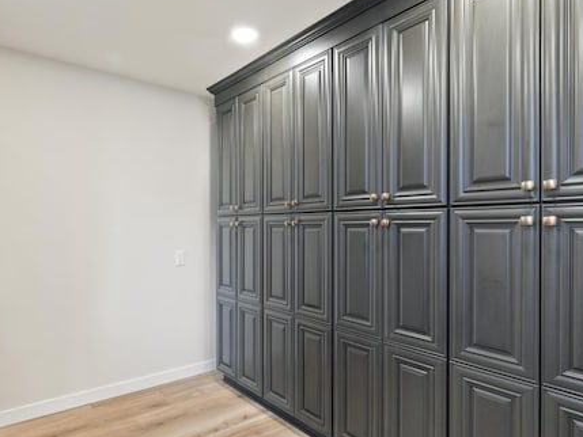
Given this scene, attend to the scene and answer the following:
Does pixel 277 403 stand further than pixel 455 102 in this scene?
Yes

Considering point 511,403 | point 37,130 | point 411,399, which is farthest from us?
point 37,130

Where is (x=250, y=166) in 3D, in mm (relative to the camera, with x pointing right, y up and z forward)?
(-310, 379, 2853)

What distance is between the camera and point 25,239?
245 centimetres

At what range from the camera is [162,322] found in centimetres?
313

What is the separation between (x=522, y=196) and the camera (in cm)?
154

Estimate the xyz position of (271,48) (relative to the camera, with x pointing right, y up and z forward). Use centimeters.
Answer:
(-15, 111, 259)

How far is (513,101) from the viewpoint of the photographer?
62.0 inches

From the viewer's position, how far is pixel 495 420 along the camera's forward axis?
5.25ft

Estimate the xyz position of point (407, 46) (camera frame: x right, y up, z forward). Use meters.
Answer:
(0.52, 0.79, 1.91)

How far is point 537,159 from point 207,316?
9.00 ft

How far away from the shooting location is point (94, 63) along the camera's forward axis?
2.67 m

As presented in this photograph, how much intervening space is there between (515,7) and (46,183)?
109 inches

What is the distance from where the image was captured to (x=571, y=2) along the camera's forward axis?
4.77 ft

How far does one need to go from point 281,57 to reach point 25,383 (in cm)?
278

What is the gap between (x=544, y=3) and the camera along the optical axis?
4.95 ft

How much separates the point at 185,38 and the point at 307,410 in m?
2.42

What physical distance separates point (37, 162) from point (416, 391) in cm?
268

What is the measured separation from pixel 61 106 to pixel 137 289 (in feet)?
4.82

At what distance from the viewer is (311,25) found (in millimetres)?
2307

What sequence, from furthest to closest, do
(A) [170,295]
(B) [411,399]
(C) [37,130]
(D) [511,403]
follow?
(A) [170,295]
(C) [37,130]
(B) [411,399]
(D) [511,403]

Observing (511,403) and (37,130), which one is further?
(37,130)

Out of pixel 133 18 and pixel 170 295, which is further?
pixel 170 295
